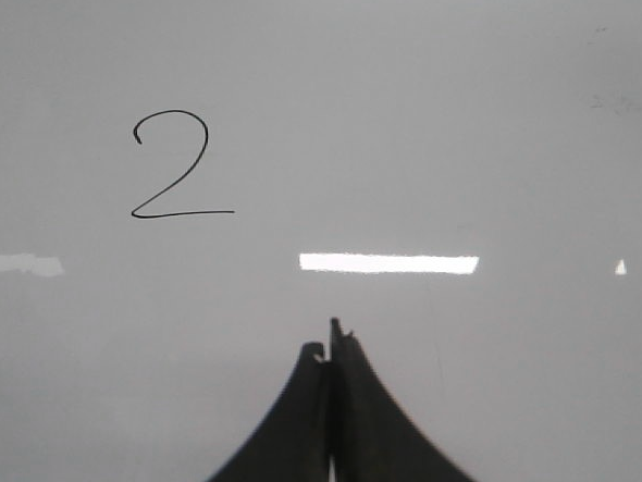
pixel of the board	468,116
